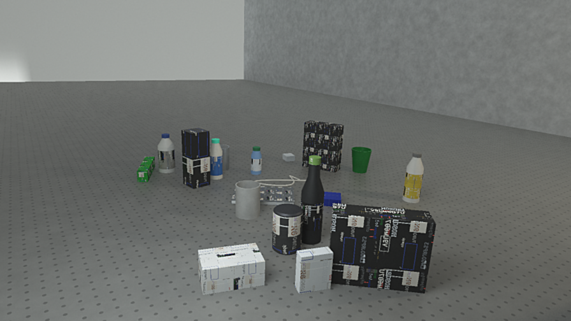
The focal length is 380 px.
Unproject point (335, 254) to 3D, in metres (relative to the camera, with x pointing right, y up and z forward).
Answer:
(0.107, -0.201, 0.814)

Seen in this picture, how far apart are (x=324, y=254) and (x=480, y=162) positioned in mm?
1379

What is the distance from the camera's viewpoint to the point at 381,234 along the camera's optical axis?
78.8 centimetres

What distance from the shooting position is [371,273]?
0.81 metres

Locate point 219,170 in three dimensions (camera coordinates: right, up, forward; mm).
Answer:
(-252, -38, 1454)

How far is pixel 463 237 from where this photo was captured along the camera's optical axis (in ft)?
3.51

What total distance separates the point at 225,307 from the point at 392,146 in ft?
5.16

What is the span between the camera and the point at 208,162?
1369 mm

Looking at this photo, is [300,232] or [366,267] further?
[300,232]

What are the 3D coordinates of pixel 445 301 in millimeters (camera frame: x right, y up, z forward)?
(331, -293, 790)

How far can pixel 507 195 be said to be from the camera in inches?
55.88

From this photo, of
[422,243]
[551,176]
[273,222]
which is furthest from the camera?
[551,176]

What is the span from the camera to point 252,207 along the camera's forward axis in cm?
112.1

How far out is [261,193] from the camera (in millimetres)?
1299

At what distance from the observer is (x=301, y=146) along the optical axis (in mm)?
2019

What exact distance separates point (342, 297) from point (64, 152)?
4.912ft

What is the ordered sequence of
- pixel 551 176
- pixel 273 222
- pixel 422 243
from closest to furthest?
pixel 422 243
pixel 273 222
pixel 551 176

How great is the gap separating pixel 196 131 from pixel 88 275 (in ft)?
2.04

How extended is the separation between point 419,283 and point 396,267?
2.39 inches

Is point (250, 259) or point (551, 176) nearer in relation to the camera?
point (250, 259)

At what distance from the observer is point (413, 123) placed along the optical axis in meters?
2.81

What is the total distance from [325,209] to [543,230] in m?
0.65

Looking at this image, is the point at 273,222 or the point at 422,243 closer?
the point at 422,243
